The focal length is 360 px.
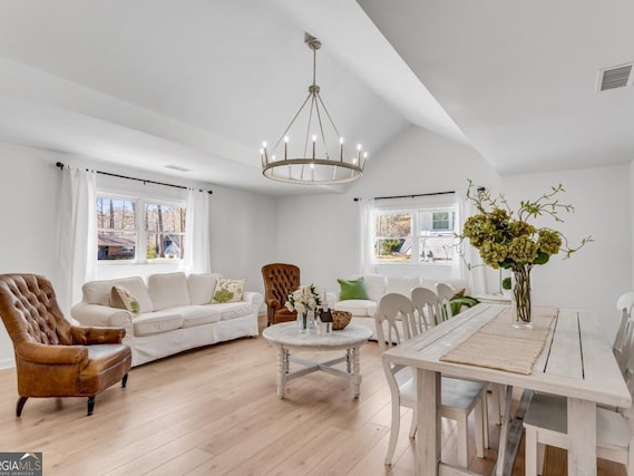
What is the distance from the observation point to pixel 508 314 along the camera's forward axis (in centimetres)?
254

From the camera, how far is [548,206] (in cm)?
481

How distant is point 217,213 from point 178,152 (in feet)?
7.00

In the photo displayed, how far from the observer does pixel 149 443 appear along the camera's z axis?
2376 millimetres

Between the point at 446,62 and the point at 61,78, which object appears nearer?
the point at 446,62

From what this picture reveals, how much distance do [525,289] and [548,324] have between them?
0.33m

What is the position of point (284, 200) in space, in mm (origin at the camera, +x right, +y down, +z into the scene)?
(-642, -761, 7280)

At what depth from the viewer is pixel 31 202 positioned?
13.4ft

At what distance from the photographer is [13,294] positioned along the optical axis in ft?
9.48

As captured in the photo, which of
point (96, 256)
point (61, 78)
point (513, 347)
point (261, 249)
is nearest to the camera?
point (513, 347)

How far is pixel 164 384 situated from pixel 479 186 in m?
4.71

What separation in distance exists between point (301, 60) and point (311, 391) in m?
3.34

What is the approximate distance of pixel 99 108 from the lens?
120 inches

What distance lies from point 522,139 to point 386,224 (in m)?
3.01

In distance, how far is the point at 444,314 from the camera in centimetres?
306

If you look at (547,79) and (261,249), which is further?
(261,249)

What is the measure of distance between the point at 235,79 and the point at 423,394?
329 cm

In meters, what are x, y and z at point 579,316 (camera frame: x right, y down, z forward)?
(1.86, 0.55, 2.50)

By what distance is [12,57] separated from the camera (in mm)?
2581

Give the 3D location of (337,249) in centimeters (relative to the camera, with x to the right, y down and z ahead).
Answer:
(37, 20, 662)

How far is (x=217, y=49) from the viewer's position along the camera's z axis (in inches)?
128

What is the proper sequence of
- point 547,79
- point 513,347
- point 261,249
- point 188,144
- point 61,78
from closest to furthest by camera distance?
point 513,347
point 547,79
point 61,78
point 188,144
point 261,249

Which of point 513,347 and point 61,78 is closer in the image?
point 513,347
